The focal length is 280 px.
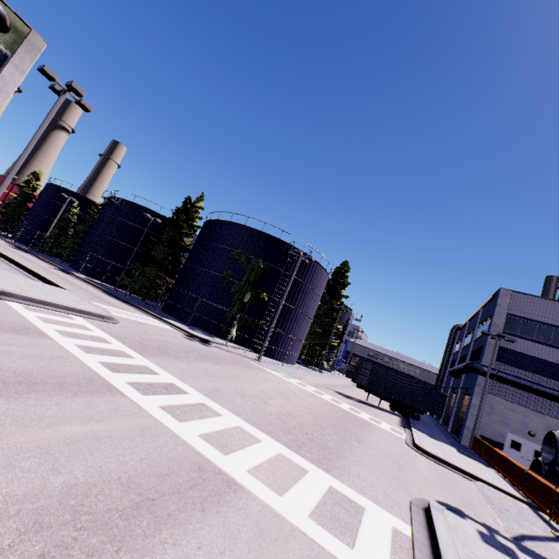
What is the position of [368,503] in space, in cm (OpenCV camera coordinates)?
(206, 519, 648)

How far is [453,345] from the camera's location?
47.7 metres

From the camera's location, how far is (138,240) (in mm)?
40188

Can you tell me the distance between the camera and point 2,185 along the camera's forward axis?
13.2 meters

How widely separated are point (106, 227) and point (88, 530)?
148 feet

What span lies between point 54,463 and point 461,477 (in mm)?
16155

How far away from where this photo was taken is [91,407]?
5617 mm

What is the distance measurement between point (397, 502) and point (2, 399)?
894 cm

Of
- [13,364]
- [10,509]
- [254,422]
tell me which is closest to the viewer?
[10,509]

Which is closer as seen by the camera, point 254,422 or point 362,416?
point 254,422

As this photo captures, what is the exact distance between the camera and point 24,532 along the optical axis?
279cm

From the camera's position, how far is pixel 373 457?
33.8 ft

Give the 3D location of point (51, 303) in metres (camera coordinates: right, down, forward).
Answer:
(-10.02, 1.06, 12.30)

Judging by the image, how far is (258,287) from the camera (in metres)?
29.6

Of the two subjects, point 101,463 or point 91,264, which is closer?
point 101,463

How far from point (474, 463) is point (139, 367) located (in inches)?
773

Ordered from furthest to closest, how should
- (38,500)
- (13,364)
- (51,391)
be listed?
1. (13,364)
2. (51,391)
3. (38,500)

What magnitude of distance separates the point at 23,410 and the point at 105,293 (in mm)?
26064

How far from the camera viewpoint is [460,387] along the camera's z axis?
3128cm

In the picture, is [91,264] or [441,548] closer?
[441,548]

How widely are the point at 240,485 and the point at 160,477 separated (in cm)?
150

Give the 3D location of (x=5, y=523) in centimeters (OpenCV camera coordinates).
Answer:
(-274, 244, 280)

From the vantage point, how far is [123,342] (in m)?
11.7
